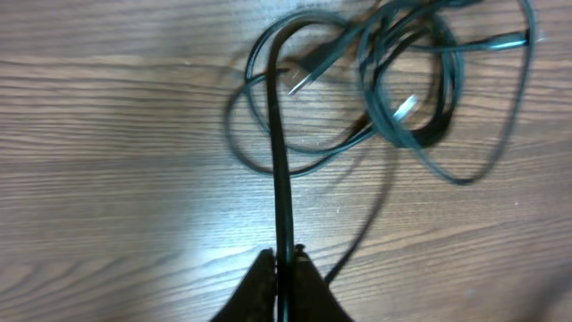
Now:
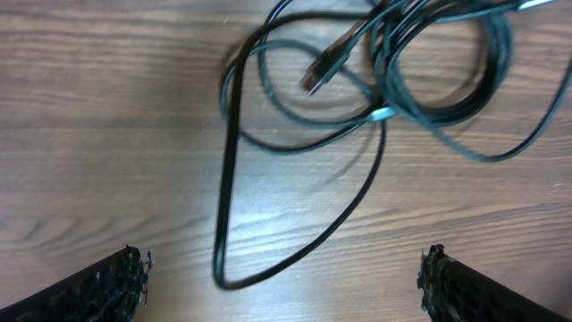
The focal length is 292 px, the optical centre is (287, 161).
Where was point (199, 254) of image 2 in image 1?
[170, 293]
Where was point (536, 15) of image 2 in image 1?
[481, 52]
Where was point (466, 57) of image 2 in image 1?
[420, 90]
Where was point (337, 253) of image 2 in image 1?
hidden
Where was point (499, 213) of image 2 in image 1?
[465, 233]
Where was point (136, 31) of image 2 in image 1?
[96, 75]
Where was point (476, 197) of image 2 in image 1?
[443, 219]
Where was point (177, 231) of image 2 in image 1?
[146, 270]
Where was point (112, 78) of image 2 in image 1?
[72, 121]
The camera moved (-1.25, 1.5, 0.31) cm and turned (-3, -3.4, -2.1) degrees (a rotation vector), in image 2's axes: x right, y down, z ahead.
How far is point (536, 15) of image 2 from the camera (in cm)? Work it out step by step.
In image 1: (481, 52)
Lens distortion: small
Without the rotation = (481, 52) rotated by (3, 3.4, 2.1) degrees = (516, 37)
Shift in y = 37 - 15 = 22 px
Pixels from centre = 37 - 161 = -124 px
Depth = (focal length · move down - pixels from centre · move ahead) / shift = (292 · 1.5 - (-124) · 0.31) / 22 = (438 - (-38.44)) / 22 = 476.44 / 22 = 21.7 cm
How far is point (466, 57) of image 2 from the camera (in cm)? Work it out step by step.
In image 1: (420, 90)
Lens distortion: small
Without the rotation = (420, 90) rotated by (3, 3.4, 2.1) degrees = (447, 77)
Shift in y = 77 - 57 = 20 px
Pixels from centre = 77 - 161 = -84 px
Depth = (focal length · move down - pixels from centre · move ahead) / shift = (292 · 1.5 - (-84) · 0.31) / 20 = (438 - (-26.04)) / 20 = 464.04 / 20 = 23.2 cm
